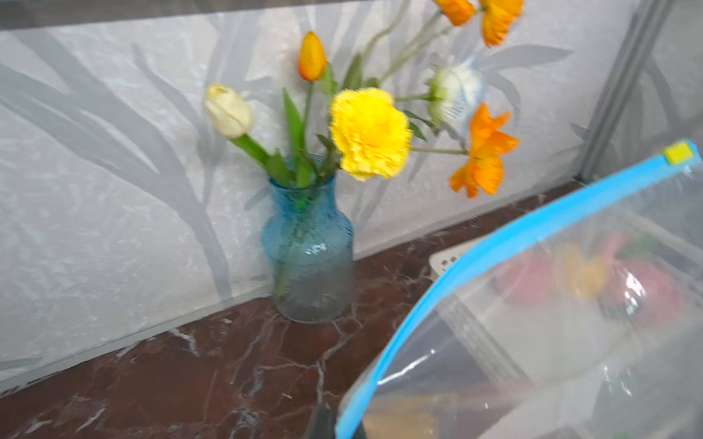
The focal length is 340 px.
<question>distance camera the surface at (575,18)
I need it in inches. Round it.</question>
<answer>23 inches</answer>
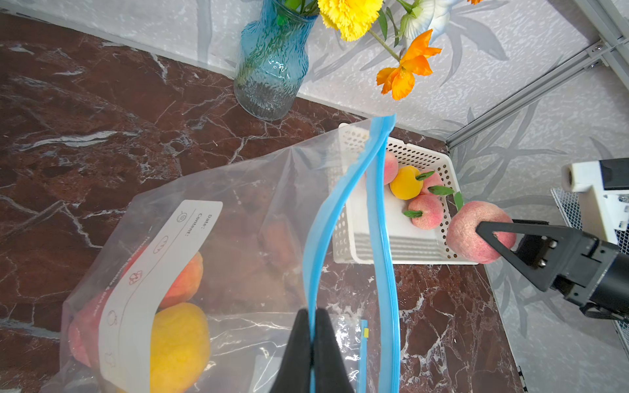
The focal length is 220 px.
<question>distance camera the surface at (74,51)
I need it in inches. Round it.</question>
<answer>14 inches</answer>
